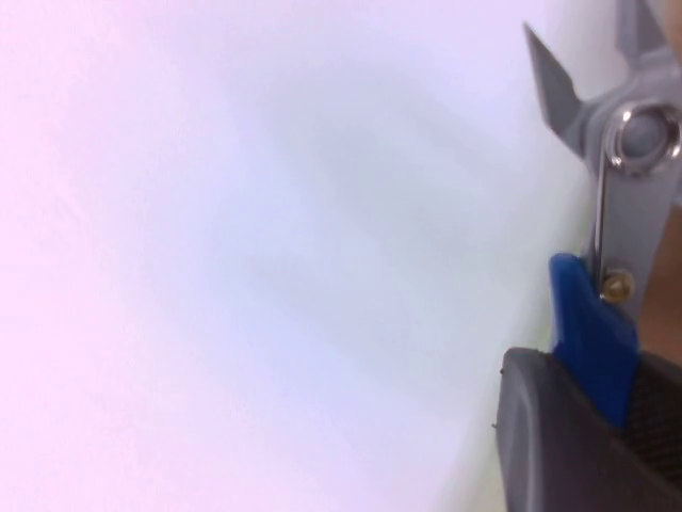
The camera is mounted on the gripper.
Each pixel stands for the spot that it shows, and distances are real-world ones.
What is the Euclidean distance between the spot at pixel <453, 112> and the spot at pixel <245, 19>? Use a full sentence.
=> A string stretched from the spot at pixel <453, 112> to the spot at pixel <245, 19> would measure 12.1 cm.
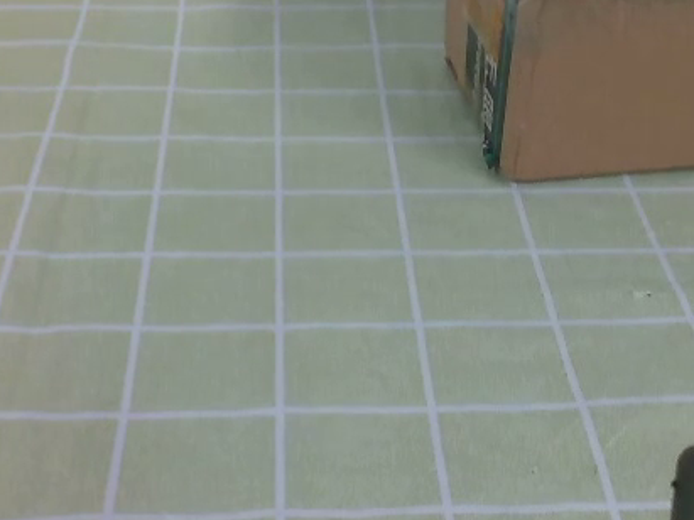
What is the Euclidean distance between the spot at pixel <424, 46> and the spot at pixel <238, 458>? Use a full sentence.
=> A string stretched from the spot at pixel <424, 46> to the spot at pixel <238, 458> would measure 27.7 cm.
